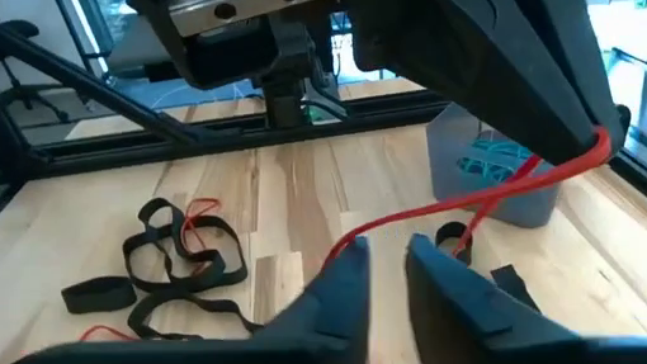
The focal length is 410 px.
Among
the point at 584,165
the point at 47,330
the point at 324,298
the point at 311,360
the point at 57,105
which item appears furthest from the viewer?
the point at 57,105

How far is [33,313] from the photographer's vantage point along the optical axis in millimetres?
379

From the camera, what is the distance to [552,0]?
97 millimetres

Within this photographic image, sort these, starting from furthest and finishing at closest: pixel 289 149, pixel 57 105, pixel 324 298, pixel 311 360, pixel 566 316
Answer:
pixel 57 105
pixel 289 149
pixel 566 316
pixel 324 298
pixel 311 360

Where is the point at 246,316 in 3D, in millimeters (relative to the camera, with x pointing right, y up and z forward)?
(-63, -112, 347)

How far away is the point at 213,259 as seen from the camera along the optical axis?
389mm

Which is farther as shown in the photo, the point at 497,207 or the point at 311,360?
the point at 497,207

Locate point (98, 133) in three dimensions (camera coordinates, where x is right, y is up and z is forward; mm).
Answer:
(-347, 75, 661)

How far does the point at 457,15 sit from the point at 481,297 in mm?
67

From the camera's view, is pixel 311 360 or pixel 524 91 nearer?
pixel 311 360

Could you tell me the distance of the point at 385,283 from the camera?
0.357 metres

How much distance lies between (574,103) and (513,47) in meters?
0.019

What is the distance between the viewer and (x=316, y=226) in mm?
432

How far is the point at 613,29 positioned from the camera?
292.3cm

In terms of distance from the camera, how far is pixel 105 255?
0.432m

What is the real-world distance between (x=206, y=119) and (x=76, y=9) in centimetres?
297.2

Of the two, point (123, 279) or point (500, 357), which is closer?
point (500, 357)

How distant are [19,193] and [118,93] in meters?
0.186

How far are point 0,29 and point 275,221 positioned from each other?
1.243 feet

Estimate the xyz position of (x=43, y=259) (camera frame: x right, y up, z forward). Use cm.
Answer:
(-28.6, -7.9, 44.0)

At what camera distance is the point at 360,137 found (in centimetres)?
57.7

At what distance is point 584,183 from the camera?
1.424ft

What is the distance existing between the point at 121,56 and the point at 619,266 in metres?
0.853
